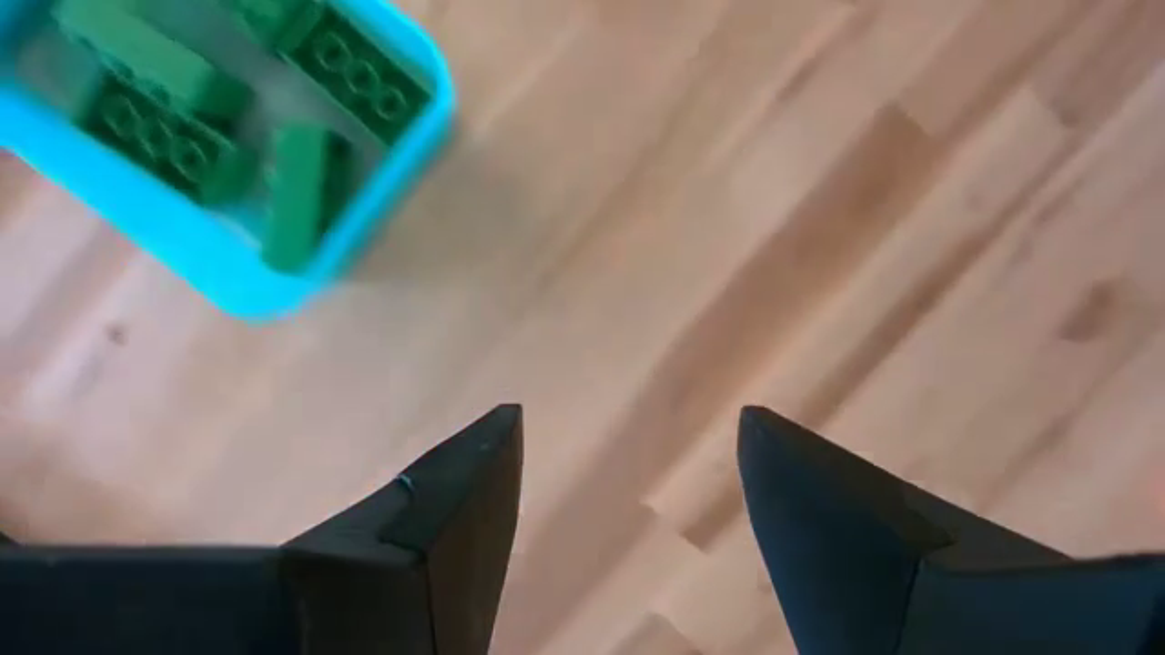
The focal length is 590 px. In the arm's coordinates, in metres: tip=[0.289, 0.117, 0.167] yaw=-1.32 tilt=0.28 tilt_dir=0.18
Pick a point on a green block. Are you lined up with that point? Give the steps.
Green block: at (310, 175)
Going straight down, the gripper lands at: (600, 347)
Offset right in the image ≈ -0.126 m
Offset up in the image ≈ 0.078 m
Image right, in the arm's axes = (cos(yaw), sin(yaw)) = (cos(-1.32), sin(-1.32)) = (0.248, -0.969)
Image up, in the arm's axes = (-sin(yaw), cos(yaw)) = (0.969, 0.248)
Move = offset right × image right + offset up × image up = -0.126 × (0.248, -0.969) + 0.078 × (0.969, 0.248) = (0.044, 0.141) m
Target = tip + move = (0.289, 0.117) + (0.044, 0.141) = (0.333, 0.258) m
Length of the move = √(0.044² + 0.141²) = 0.148 m
Lined up (within 0.02 m)? 0.148 ≥ 0.02, so no
